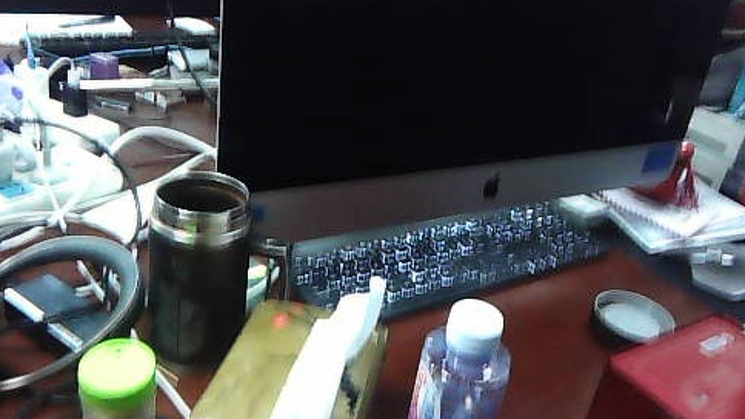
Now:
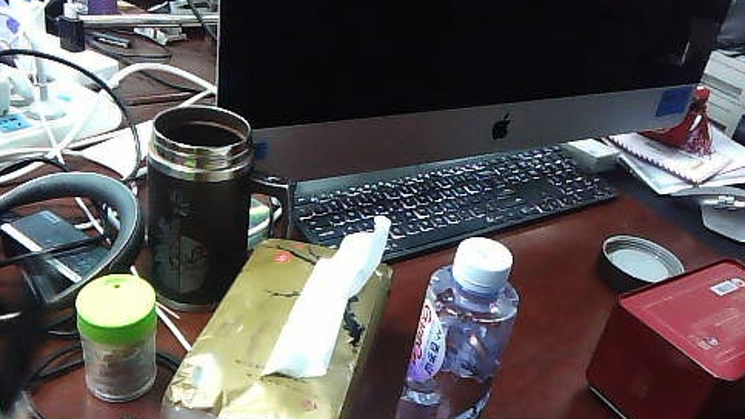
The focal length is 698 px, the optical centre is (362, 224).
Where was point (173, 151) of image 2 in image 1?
[174, 216]
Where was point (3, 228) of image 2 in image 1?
[6, 293]
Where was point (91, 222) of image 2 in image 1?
[92, 285]
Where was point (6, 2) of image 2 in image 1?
[11, 69]
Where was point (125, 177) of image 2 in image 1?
[126, 240]
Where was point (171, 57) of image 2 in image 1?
[171, 120]
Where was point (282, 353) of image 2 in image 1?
[281, 416]
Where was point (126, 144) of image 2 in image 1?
[127, 205]
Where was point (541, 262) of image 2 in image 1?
[533, 320]
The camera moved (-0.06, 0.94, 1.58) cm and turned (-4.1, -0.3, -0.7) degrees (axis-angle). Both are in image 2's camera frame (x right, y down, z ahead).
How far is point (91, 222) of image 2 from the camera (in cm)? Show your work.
Same point in image 1: (92, 285)
Lens distortion: small
Corrected for the turn = (92, 285) rotated by (4.1, 0.3, 0.7) degrees = (97, 232)
Parallax in y = 232 - 222 = 10 px
Pixels from centre = 232 - 224 = 8 px
Depth = (focal length * move down - pixels from centre * move ahead) / parallax = (698 * 0.94 - 8 * 1.58) / 10 = (656.12 - 12.64) / 10 = 643.48 / 10 = 64.3 cm
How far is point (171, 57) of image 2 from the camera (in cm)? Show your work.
Same point in image 1: (171, 120)
Lens distortion: small
Corrected for the turn = (171, 120) rotated by (4.1, 0.3, 0.7) degrees = (174, 66)
Parallax in y = 66 - 57 = 9 px, too small to triangulate
Depth ≈ 105.9 cm
